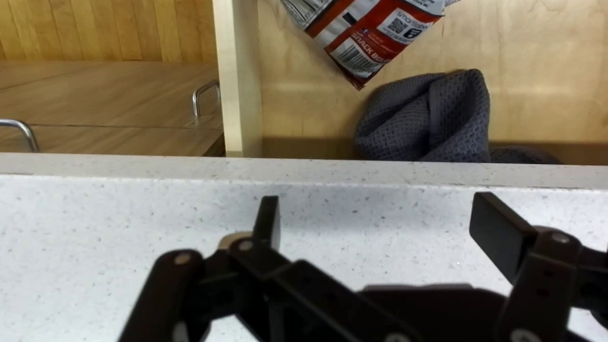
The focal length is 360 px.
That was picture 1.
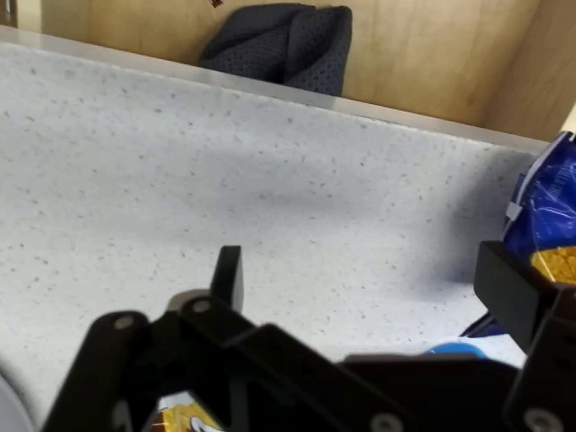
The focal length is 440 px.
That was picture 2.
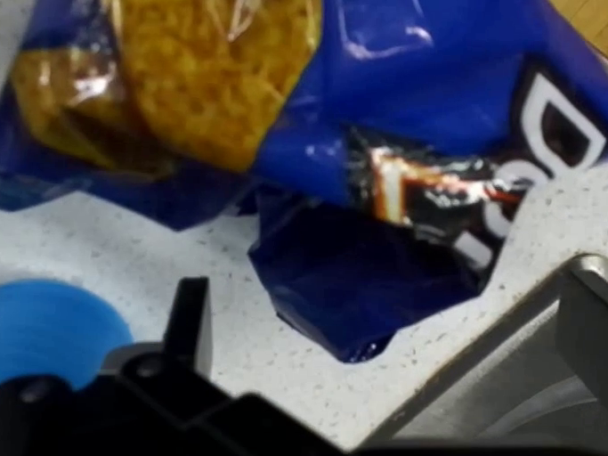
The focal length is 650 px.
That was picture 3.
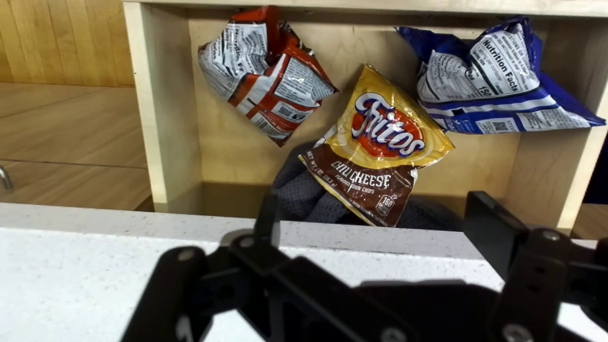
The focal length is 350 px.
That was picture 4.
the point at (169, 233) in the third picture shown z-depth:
193 millimetres
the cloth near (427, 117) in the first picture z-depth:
303 millimetres
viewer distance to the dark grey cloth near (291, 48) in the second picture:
319 millimetres
